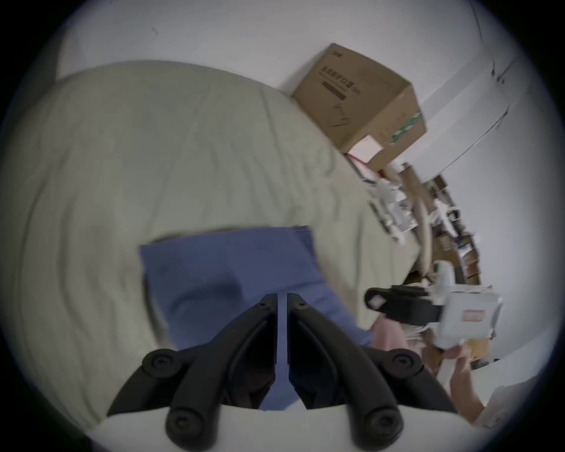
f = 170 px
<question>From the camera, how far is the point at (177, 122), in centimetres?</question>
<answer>25.5</answer>
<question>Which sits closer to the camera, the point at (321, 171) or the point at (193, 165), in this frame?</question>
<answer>point at (193, 165)</answer>
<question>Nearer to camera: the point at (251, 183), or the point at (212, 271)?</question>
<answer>point at (212, 271)</answer>
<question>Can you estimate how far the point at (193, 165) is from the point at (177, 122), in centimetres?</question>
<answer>13.7</answer>
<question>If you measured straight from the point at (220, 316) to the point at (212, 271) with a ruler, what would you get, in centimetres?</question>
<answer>4.9</answer>
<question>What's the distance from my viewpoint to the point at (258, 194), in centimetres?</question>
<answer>27.7</answer>
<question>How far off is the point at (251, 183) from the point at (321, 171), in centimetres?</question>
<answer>26.0</answer>
